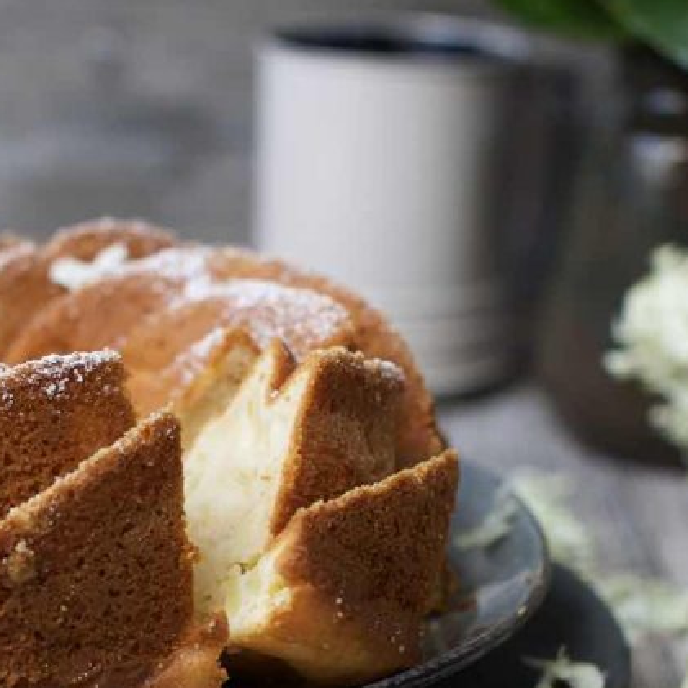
Seen from the camera, of the white ceramic mug @ [409, 180] and the bundt cake @ [85, 309] the further one is the white ceramic mug.
The estimated depth of point [74, 290] from the camera is 73.3 cm.
Of point [157, 644] and point [412, 144], the one nearer the lens is point [157, 644].
Along the camera's viewing axis, point [368, 255] is 101.8 cm out.
